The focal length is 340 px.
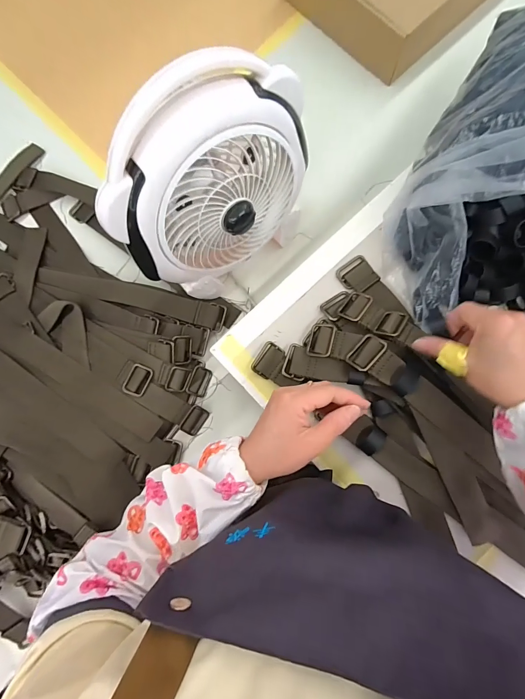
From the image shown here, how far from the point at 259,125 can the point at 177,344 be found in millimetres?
281

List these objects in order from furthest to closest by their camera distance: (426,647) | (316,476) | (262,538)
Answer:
(316,476), (262,538), (426,647)

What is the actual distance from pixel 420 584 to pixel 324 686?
0.08 metres

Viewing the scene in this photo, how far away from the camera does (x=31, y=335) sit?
481 millimetres

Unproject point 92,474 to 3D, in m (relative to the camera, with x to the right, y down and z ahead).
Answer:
(-0.222, 0.164, 0.441)

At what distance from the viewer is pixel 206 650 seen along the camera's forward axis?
0.17 meters

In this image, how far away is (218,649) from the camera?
17.3 cm

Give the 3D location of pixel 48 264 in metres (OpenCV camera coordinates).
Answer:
(-0.343, -0.136, 0.542)

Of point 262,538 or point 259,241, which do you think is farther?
point 259,241

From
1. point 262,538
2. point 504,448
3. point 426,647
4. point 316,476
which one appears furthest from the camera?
point 316,476

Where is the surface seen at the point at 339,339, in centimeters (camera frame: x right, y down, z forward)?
(9.1, -1.2, 40.4)

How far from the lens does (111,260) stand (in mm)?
559

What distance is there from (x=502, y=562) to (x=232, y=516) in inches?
12.82

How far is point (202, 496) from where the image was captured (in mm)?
284

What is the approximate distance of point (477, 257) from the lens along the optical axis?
0.39 metres

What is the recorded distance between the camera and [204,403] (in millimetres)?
510

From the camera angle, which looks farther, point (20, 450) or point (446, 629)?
point (20, 450)

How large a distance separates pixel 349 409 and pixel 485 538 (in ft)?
0.83

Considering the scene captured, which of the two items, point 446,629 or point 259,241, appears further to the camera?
point 259,241

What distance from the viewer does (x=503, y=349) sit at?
279mm

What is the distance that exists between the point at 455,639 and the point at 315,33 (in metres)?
0.81

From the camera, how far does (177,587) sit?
206 mm

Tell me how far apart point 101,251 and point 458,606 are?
2.002ft
